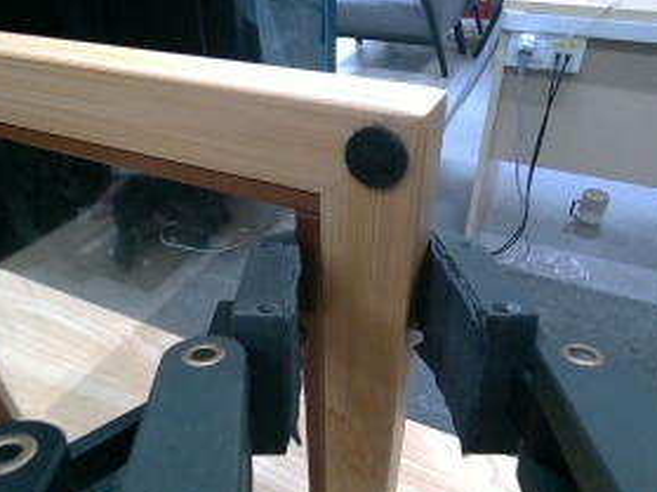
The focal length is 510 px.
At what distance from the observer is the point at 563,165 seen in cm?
136.9

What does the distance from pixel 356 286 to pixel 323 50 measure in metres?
1.851

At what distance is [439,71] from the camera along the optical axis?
3.067 metres

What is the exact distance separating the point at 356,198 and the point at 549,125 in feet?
4.570

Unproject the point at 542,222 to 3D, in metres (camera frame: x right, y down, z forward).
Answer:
(0.735, -0.081, 1.762)

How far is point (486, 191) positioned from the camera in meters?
1.580

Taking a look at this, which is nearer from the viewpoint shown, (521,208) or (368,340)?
(368,340)

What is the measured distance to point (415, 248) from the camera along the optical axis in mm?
86

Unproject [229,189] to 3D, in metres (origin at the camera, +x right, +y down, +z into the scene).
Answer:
(-0.018, -0.010, 0.095)

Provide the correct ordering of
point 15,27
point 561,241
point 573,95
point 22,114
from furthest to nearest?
point 561,241, point 573,95, point 15,27, point 22,114

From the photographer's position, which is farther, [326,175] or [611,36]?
[611,36]

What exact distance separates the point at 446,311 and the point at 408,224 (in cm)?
1.6

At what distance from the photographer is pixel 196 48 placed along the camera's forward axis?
1168mm

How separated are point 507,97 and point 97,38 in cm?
103.4

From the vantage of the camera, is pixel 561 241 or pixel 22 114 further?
pixel 561 241

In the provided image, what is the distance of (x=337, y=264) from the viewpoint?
9.2 cm

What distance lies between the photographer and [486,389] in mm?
76

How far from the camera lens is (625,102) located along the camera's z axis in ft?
4.000

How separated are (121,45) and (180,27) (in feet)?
0.652

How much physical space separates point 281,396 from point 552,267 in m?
1.644

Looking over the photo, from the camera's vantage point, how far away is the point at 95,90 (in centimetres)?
9.5

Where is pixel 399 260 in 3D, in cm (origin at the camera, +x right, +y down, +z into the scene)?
(1.2, 0.2, 8.7)

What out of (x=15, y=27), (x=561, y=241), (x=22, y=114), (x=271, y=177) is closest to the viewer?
(x=271, y=177)
